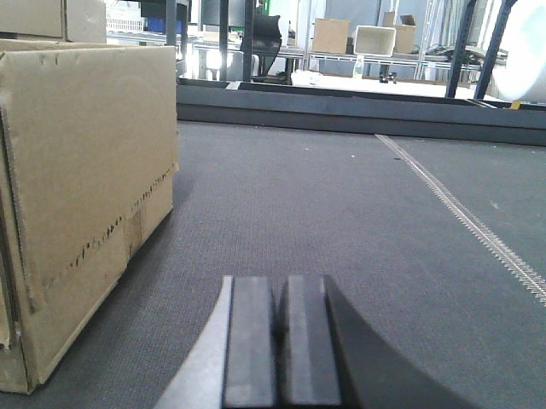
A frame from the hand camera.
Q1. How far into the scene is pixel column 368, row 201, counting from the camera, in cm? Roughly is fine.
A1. ~62 cm

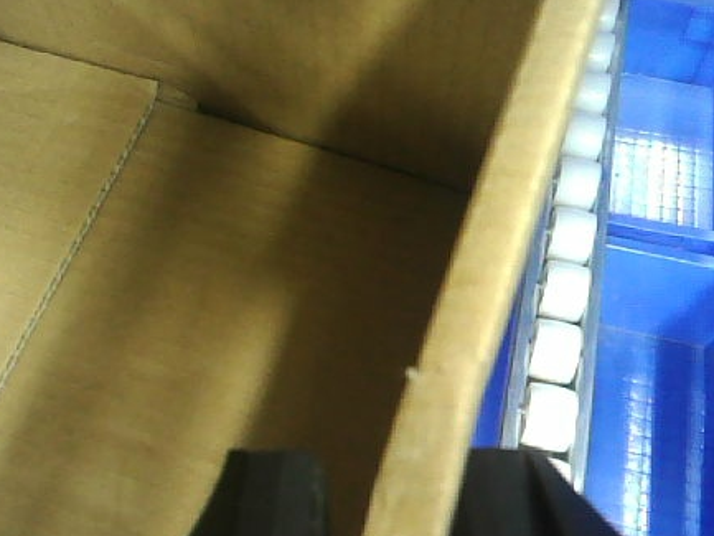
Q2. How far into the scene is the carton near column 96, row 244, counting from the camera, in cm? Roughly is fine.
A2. ~30 cm

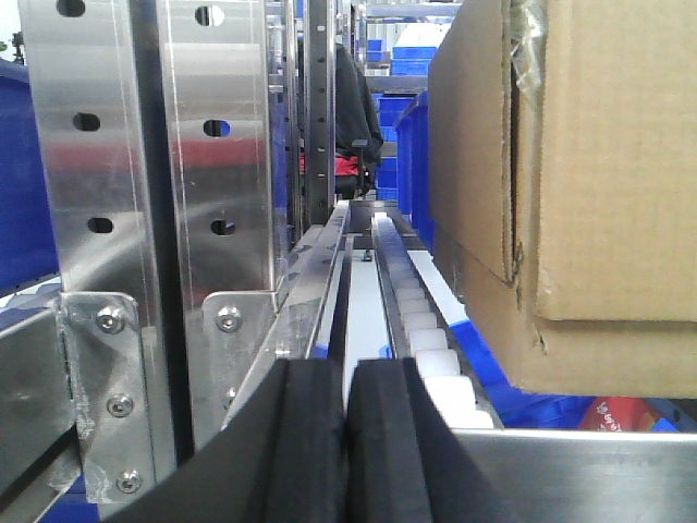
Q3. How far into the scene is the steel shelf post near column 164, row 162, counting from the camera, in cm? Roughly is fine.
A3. ~28 cm

